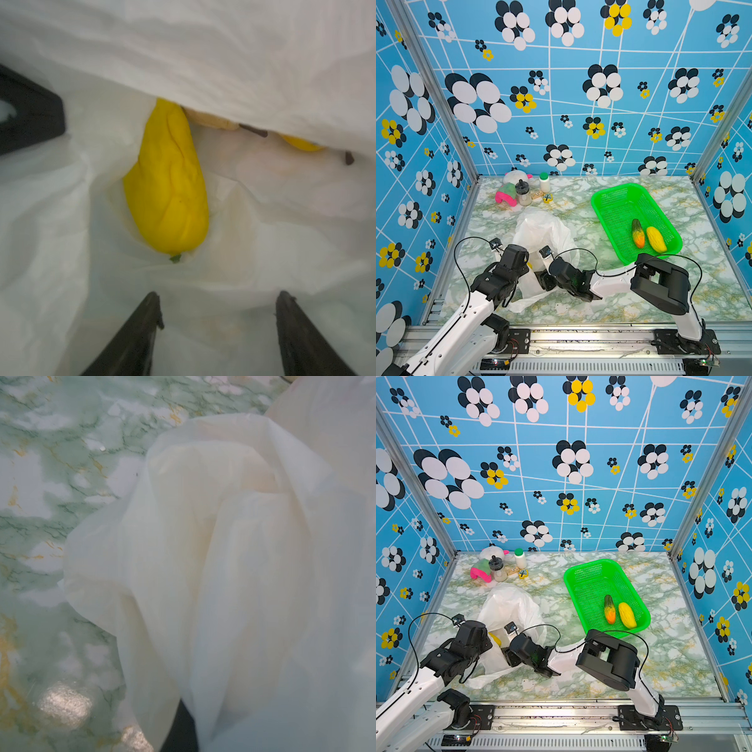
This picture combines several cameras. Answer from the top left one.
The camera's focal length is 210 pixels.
What distance separates the yellow oblong fruit located at 169,188 from the camera? Report lengths in cm. Roughly is fine.
around 12 centimeters
Quick one: is the yellow oblong fruit located at 169,188 leftward of the tool tip? Return a boolean.
true
Give the vertical distance between the gripper's pointing direction and the yellow oblong fruit located at 169,188 in the hand-mounted camera view. Report lengths in cm. Roughly is fine.
3 centimeters up
